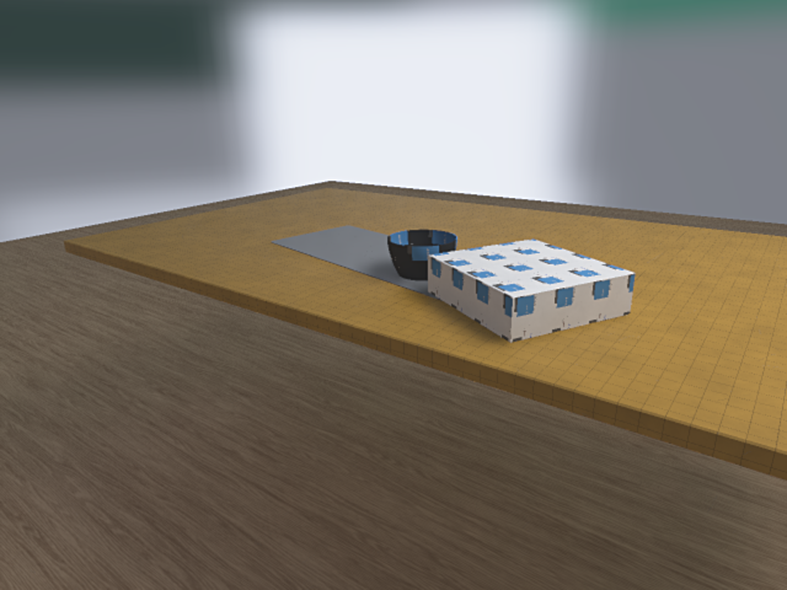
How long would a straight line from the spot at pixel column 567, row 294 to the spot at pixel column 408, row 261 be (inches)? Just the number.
11.3
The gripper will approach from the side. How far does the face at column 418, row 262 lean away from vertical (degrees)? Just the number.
15
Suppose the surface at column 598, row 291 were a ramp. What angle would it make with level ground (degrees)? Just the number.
90
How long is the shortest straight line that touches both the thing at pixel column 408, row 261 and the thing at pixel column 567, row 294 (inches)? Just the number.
1.2
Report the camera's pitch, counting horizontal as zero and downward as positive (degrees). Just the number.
20
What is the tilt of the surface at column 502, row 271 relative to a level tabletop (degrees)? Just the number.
0
